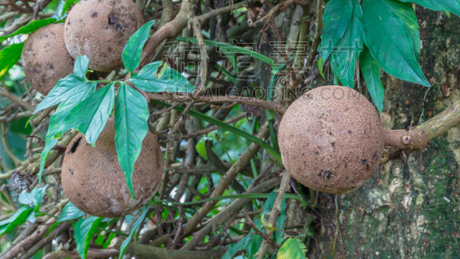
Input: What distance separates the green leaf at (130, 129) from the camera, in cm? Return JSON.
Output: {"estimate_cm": 95.4}
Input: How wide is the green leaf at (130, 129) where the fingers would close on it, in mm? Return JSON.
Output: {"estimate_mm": 44}
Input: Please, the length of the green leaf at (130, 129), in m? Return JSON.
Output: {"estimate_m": 0.140}
